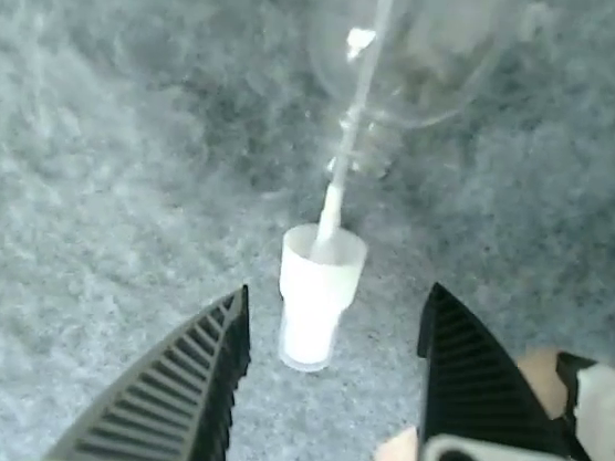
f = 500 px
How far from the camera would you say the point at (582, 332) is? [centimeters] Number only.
15.6

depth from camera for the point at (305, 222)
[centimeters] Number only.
14.8

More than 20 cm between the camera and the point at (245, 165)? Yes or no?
No.

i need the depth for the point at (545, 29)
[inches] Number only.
5.0

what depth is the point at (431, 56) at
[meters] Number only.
0.130

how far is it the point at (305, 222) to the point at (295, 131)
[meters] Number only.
0.027

